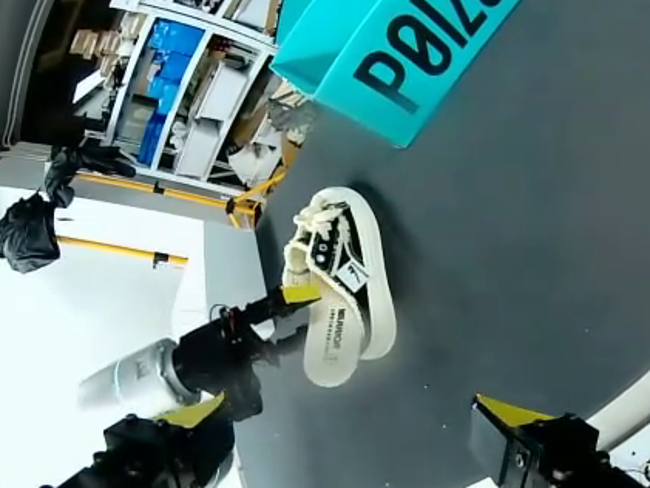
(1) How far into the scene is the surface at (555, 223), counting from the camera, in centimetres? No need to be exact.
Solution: 24 centimetres.
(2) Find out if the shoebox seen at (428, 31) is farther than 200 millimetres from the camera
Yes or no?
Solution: Yes.
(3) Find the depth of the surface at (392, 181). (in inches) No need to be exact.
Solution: 17 inches.
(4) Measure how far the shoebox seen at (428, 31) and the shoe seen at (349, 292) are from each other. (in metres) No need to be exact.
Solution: 0.33 metres.
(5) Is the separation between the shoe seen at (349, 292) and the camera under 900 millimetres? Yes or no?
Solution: Yes.
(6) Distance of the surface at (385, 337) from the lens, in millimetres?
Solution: 351 millimetres.
